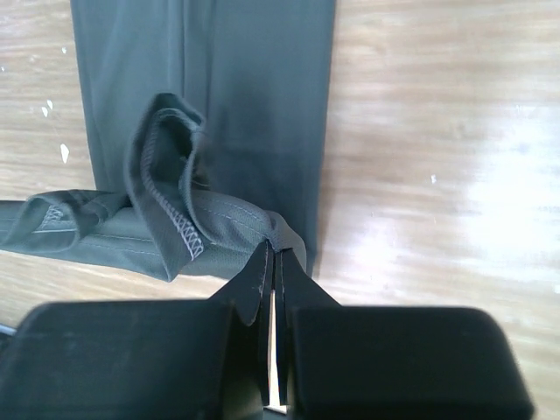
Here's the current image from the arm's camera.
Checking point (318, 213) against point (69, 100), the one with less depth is point (318, 213).
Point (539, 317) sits 0.219 m from the camera.
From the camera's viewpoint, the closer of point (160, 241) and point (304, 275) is point (304, 275).
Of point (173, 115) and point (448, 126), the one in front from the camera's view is point (173, 115).
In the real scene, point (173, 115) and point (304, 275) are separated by 0.120 m, point to point.
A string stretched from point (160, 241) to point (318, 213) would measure 0.131 m.
